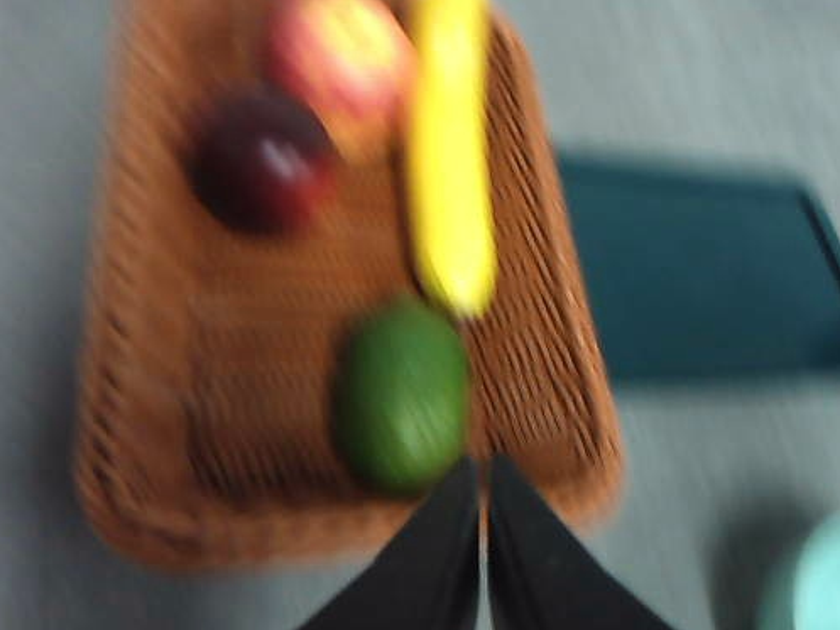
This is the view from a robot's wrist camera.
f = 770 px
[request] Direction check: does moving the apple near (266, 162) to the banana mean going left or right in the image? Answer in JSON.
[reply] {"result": "right"}
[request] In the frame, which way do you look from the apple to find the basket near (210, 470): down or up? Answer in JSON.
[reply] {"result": "down"}
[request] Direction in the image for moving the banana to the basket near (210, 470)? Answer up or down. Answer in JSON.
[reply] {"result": "down"}
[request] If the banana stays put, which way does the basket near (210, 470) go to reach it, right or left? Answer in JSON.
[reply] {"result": "right"}
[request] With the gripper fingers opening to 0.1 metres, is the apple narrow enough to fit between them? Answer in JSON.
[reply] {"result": true}
